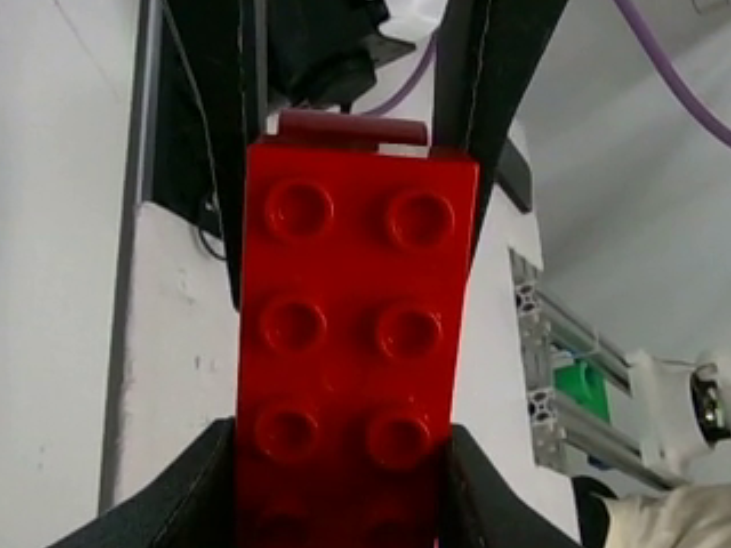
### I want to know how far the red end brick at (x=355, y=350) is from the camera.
12.8 centimeters

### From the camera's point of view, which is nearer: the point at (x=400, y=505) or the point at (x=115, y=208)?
the point at (x=400, y=505)

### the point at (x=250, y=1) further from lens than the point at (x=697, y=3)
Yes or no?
no

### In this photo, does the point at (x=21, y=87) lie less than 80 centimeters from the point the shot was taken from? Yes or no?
yes

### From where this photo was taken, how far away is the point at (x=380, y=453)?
12.9 centimeters

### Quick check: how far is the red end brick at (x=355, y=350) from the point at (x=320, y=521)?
2.7 centimeters

